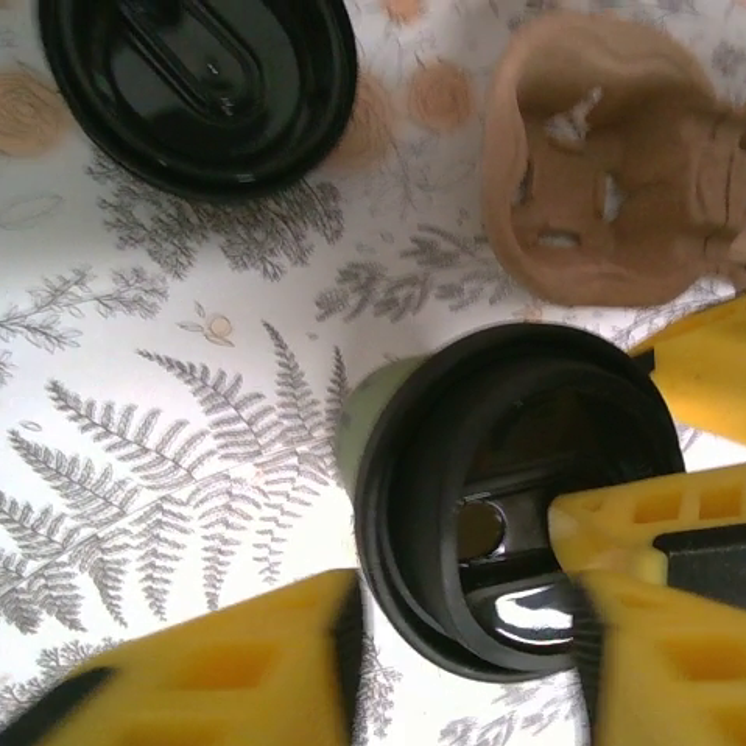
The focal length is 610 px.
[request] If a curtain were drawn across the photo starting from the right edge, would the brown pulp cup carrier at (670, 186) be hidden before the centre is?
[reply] yes
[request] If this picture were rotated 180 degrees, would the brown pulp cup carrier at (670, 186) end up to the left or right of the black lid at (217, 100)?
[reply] left
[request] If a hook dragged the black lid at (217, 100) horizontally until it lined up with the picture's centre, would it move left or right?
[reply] right
